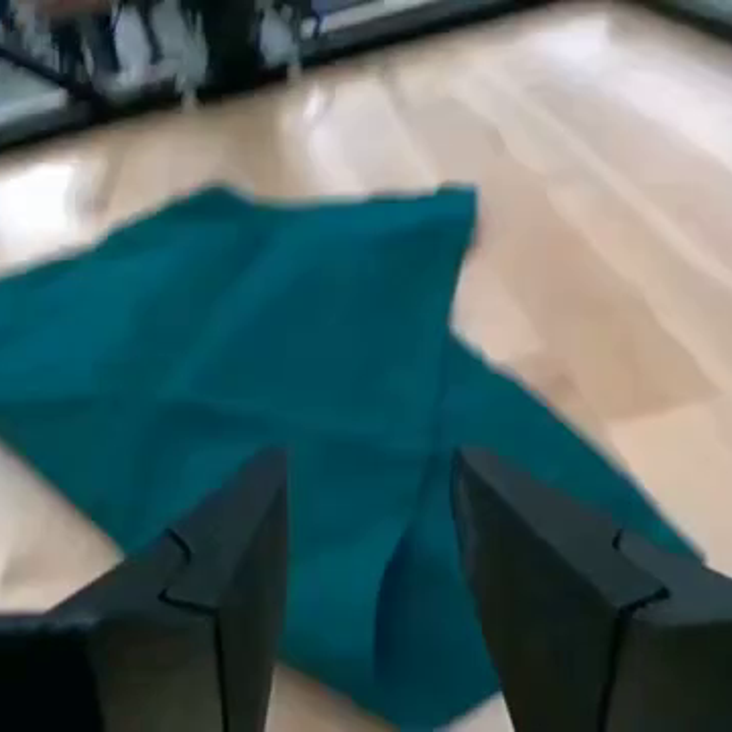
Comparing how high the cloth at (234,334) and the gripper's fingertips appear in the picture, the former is higher.
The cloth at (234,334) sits 34 centimetres from the camera.
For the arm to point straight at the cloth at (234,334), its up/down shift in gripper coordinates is 5 centimetres down.
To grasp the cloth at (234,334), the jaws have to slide left.
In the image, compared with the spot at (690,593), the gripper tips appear higher.
